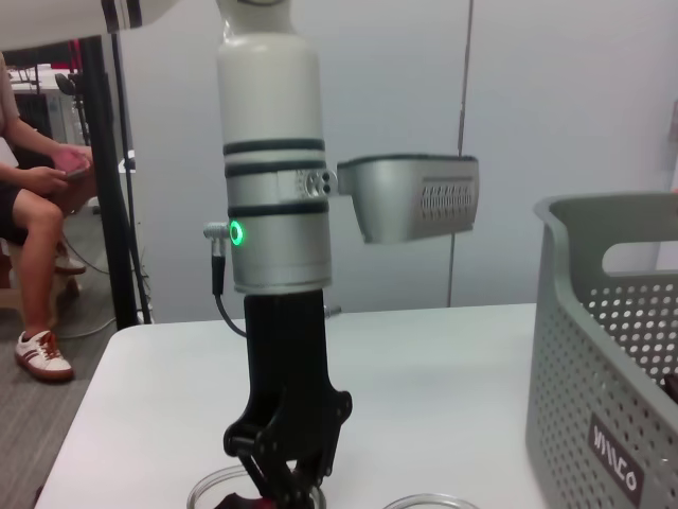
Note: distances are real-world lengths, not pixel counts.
1. Q: distance between the point at (69,471) and the point at (656,433)?
0.398 m
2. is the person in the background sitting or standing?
the person is sitting down.
3. The point at (287,381) to the person at (43,213), how far?
1.797 m
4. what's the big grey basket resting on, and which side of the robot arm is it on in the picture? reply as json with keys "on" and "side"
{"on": "white table", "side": "right"}
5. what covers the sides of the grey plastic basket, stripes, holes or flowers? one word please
holes
